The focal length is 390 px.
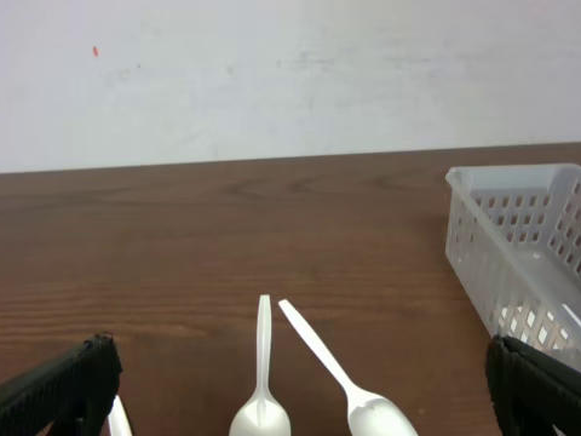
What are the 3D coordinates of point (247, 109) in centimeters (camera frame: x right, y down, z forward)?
(-6.1, -15.6, 56.8)

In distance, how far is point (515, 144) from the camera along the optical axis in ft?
2.058

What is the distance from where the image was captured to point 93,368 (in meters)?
0.087

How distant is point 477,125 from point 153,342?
0.552 metres

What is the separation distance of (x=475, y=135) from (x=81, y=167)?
2.011 ft

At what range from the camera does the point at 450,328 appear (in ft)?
1.036

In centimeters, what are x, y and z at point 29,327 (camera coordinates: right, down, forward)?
(-21.7, 9.1, 32.9)

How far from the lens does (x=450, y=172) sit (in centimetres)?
35.4

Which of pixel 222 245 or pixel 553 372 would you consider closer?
pixel 553 372

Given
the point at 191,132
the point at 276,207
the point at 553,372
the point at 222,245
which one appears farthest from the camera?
the point at 191,132

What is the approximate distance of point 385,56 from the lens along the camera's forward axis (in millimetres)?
539

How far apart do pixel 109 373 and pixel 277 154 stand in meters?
0.533

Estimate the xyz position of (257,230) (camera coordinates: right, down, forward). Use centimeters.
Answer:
(-3.7, 1.4, 44.7)

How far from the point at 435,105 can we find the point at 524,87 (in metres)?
0.136

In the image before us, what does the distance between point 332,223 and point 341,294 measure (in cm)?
12.0

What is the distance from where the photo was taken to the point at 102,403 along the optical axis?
9.0 centimetres

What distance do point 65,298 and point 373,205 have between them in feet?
1.133

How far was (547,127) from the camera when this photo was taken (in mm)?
615

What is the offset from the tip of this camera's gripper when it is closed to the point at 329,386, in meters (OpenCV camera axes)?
(0.027, 0.084, 0.178)

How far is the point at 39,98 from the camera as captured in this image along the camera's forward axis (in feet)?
1.801

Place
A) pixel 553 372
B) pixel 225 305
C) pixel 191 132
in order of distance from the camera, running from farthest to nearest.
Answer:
1. pixel 191 132
2. pixel 225 305
3. pixel 553 372

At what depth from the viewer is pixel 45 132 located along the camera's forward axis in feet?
1.883

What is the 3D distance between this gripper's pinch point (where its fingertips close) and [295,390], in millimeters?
197

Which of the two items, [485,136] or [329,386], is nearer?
[329,386]

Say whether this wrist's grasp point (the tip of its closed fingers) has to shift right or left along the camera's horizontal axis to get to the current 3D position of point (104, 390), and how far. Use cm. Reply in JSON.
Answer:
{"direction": "left", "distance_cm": 4.4}

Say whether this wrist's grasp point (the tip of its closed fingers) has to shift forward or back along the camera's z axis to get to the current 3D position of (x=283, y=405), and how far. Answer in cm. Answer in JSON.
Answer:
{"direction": "forward", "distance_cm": 16.8}

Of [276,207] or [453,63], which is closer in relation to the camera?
[276,207]
